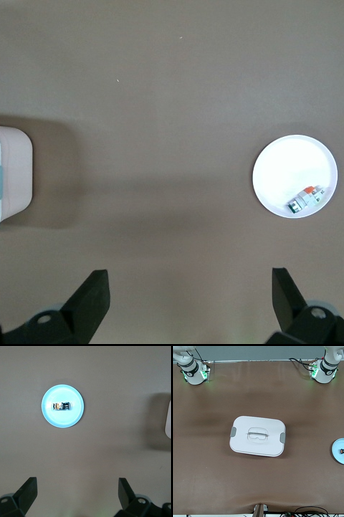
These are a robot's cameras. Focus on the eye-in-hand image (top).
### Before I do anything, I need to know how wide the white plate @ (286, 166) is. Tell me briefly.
roughly 18.8 centimeters

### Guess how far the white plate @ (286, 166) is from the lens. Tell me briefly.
About 61.9 centimeters from the camera.

